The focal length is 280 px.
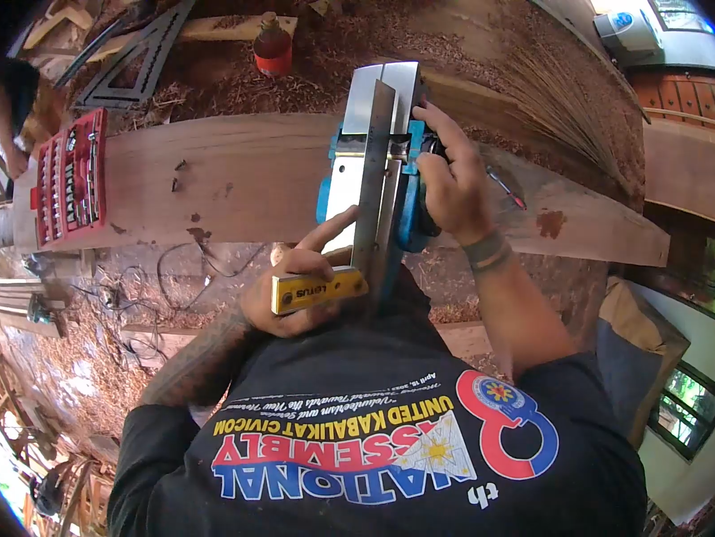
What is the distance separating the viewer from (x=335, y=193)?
36.6 centimetres

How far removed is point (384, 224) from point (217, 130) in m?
0.332

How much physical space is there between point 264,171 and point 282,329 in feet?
0.885

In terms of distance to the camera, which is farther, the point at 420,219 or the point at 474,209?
the point at 420,219

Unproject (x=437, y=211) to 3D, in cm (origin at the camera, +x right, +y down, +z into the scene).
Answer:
(8.2, -6.0, 27.3)

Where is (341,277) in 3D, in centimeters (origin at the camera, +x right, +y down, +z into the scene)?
(-1.7, 0.9, 30.2)

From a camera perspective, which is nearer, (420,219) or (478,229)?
(478,229)

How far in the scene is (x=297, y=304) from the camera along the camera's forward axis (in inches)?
10.34

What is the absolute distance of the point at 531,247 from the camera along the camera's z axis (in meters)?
0.578

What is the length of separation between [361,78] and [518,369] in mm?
455

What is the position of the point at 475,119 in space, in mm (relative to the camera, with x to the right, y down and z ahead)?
(284, -367, 558)

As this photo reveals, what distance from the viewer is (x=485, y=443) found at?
0.494 feet

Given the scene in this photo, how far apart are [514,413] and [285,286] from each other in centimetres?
22.8

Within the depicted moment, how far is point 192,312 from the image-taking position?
1.318m

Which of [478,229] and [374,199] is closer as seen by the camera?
[478,229]

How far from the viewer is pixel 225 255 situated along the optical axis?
4.262 feet

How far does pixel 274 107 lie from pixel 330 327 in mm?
446

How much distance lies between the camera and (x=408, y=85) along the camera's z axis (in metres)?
0.281

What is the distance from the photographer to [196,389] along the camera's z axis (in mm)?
291

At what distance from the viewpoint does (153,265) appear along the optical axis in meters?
1.222

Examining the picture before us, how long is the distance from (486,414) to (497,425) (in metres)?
0.013
